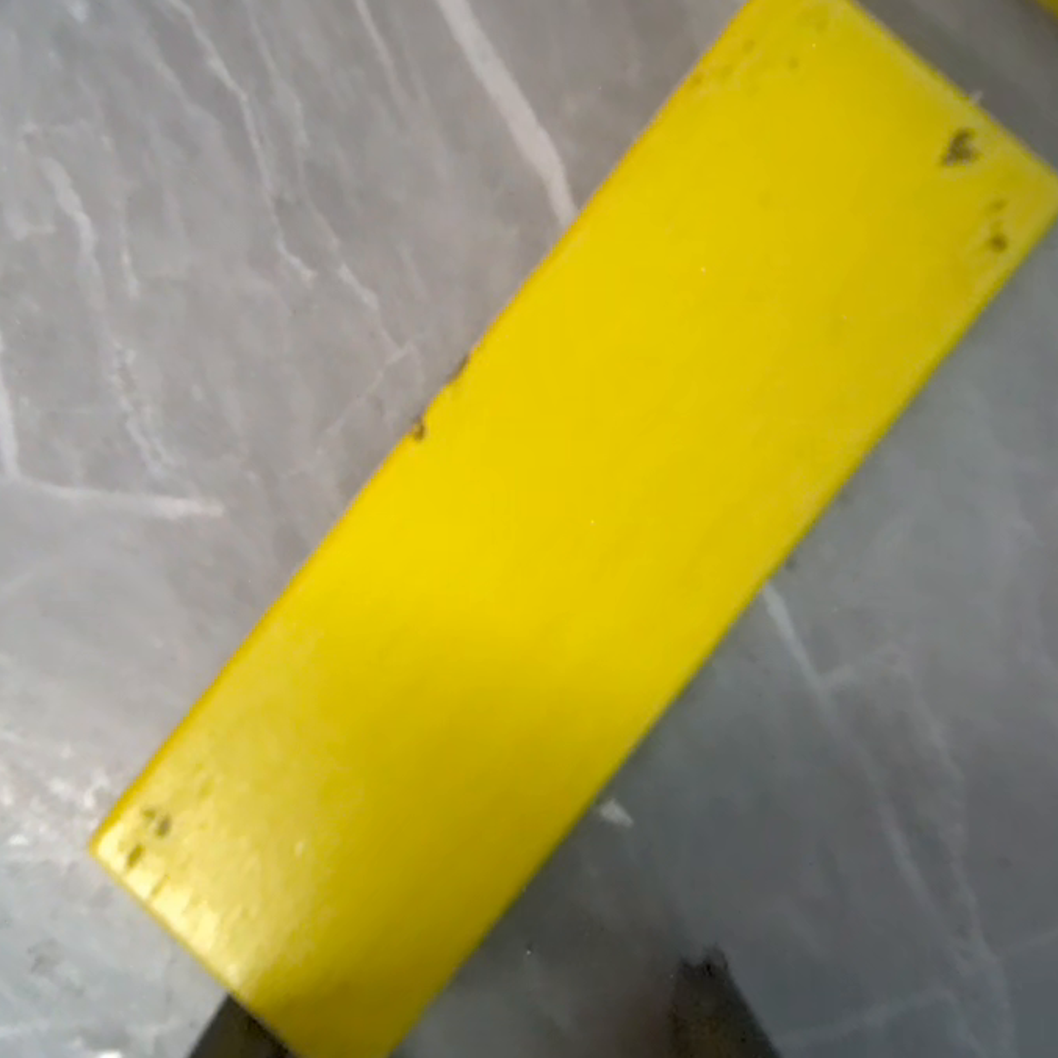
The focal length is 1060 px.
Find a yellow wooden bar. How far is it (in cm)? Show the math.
Pixel: (822, 208)
Edge pixels: (216, 975), (932, 69)
Apparent size = √((932 - 216)² + (975 - 69)²) = 1155 px
True size ≈ 9.1 cm
Depth = focal length · true size / apparent size = 1060 · 9.1 / 1155 = 8.4 cm
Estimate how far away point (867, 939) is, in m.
0.099
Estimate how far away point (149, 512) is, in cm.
10.4
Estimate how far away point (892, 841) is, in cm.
9.9
